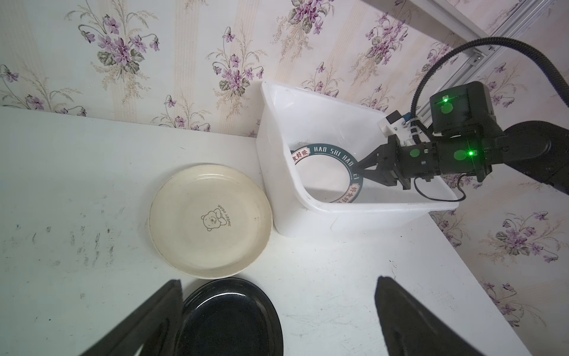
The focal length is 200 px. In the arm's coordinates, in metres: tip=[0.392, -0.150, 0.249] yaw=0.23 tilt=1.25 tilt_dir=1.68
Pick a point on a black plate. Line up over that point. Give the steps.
Black plate: pixel (230, 318)
Where the gripper would land: (214, 349)
Offset right in the image ≈ 0.015 m
Offset up in the image ≈ 0.032 m
Image right, in the arm's axes = (cos(yaw), sin(yaw)) = (cos(0.23), sin(0.23)) = (0.974, 0.228)
Image up, in the arm's axes = (-sin(yaw), cos(yaw)) = (-0.228, 0.974)
Move = offset right × image right + offset up × image up = 0.015 × (0.974, 0.228) + 0.032 × (-0.228, 0.974) = (0.007, 0.035) m
New position = tip + move = (0.392, -0.150) + (0.007, 0.035) = (0.399, -0.115) m
Distance to move = √(0.007² + 0.035²) = 0.036 m
Lined up already (within 0.02 m)? 0.036 ≥ 0.02, so no
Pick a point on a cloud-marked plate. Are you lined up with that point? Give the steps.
Cloud-marked plate: pixel (210, 221)
Where the gripper would land: (214, 349)
Offset right in the image ≈ -0.042 m
Offset up in the image ≈ 0.162 m
Image right, in the arm's axes = (cos(yaw), sin(yaw)) = (cos(0.23), sin(0.23)) = (0.974, 0.228)
Image up, in the arm's axes = (-sin(yaw), cos(yaw)) = (-0.228, 0.974)
Move = offset right × image right + offset up × image up = -0.042 × (0.974, 0.228) + 0.162 × (-0.228, 0.974) = (-0.078, 0.148) m
New position = tip + move = (0.392, -0.150) + (-0.078, 0.148) = (0.314, -0.002) m
Distance to move = √((-0.078)² + 0.148²) = 0.167 m
Lined up (within 0.02 m)? 0.167 ≥ 0.02, so no
